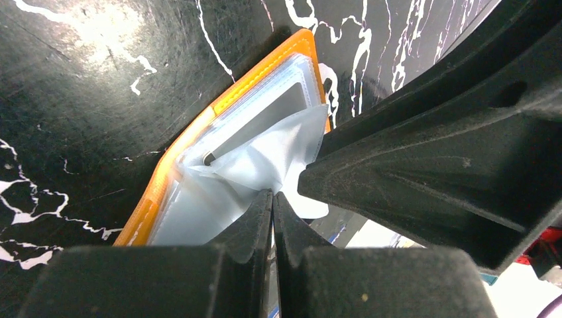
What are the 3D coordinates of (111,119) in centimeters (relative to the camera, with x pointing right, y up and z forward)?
(-5.1, 1.3, 8.7)

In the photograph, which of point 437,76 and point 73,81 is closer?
point 73,81

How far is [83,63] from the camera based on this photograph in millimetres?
76

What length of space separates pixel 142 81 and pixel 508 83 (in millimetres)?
107

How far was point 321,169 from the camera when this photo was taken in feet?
0.387

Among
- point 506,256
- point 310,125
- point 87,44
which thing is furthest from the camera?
point 310,125

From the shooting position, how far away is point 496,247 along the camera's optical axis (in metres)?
0.102

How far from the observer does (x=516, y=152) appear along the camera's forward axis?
0.298 ft

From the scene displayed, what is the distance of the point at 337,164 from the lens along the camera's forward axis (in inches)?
4.46

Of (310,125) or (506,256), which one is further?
(310,125)

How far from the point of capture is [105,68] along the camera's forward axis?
0.080m

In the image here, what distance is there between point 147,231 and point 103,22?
7.3 cm

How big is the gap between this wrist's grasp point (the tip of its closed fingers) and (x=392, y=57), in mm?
157

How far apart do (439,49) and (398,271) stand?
0.347 m

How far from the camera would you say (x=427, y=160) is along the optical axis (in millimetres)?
102

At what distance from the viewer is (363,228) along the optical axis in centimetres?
38.2

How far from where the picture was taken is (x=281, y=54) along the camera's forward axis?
0.422ft

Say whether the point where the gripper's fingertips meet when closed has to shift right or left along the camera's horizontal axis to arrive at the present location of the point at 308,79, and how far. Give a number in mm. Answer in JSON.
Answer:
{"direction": "right", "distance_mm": 19}

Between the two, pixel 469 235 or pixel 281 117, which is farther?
pixel 281 117

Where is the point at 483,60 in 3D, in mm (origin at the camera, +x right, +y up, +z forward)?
(70, 34, 95)

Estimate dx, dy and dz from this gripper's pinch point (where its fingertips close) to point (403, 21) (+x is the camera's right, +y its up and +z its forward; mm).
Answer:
(99, 123, 64)

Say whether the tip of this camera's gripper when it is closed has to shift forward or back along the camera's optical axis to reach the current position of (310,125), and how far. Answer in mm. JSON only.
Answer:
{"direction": "back", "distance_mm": 21}

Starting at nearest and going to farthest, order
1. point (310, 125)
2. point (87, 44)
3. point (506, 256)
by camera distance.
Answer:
point (87, 44)
point (506, 256)
point (310, 125)

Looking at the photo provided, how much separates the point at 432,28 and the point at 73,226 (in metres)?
0.310

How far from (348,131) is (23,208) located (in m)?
0.116

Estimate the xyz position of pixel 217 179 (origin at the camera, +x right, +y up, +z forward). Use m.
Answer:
(-0.024, -0.008, 0.121)

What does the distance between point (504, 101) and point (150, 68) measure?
10.4 cm
